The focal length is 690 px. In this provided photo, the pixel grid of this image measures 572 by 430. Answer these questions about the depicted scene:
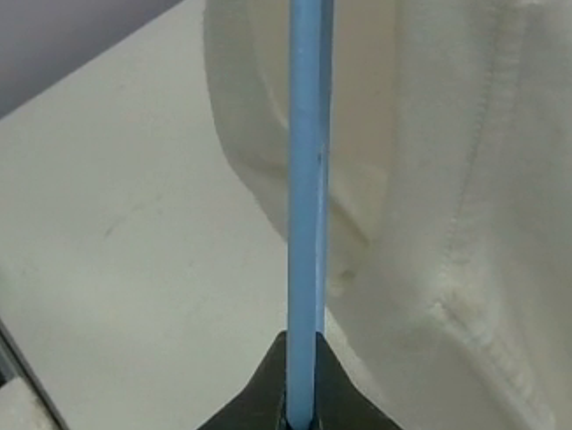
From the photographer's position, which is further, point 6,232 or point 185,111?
point 185,111

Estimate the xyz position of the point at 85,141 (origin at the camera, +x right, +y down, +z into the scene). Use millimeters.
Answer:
(-206, -75, 718)

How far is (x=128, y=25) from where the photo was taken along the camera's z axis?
2.885ft

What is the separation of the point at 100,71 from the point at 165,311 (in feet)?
1.216

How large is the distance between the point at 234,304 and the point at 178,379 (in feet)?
0.233

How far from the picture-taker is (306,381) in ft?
0.360

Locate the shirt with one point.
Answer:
(523, 130)

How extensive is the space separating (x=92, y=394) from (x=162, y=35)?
459 mm

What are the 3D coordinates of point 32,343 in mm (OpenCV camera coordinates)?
(-203, 103, 555)

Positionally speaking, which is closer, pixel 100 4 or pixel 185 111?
pixel 185 111

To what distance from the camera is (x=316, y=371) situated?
0.116 m

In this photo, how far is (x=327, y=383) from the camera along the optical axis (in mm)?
112

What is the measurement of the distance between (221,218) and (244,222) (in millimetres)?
23

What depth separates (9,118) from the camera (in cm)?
78.2

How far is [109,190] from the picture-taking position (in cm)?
65.6

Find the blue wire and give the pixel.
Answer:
[307,78]

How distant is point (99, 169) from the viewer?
681 millimetres

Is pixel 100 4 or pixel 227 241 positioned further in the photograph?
pixel 100 4

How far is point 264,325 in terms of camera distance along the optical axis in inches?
19.93
